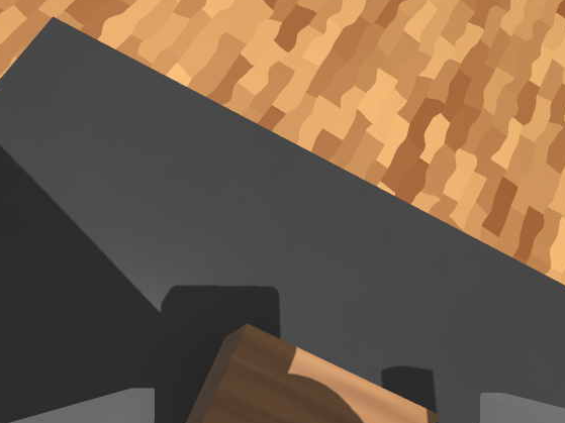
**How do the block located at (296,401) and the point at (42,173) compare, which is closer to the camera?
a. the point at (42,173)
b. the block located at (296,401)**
b. the block located at (296,401)

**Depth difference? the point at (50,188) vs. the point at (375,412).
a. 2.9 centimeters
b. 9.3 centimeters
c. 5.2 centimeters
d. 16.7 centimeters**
c. 5.2 centimeters

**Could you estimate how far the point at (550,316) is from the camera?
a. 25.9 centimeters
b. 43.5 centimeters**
a. 25.9 centimeters

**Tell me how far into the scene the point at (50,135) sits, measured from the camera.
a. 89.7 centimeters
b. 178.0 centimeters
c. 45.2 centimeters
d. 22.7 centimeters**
d. 22.7 centimeters

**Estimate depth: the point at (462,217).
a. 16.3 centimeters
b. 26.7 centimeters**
b. 26.7 centimeters

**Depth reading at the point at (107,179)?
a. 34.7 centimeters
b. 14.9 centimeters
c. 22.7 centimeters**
c. 22.7 centimeters

